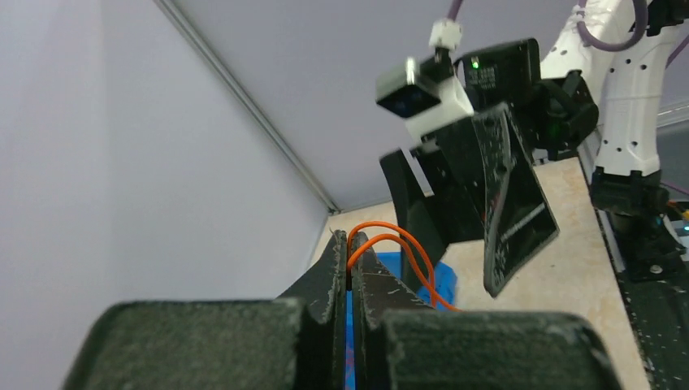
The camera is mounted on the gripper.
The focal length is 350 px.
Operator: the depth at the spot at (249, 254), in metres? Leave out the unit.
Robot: 0.90
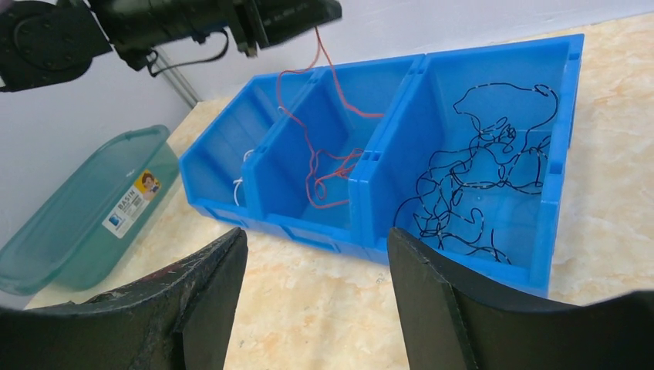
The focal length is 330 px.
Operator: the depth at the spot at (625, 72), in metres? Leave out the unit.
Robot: 0.40
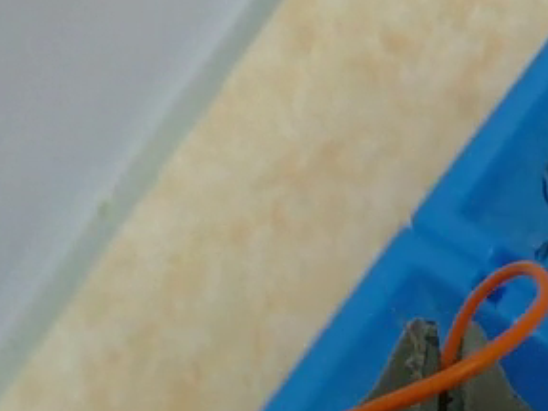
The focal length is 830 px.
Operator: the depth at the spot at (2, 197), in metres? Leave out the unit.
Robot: 0.44
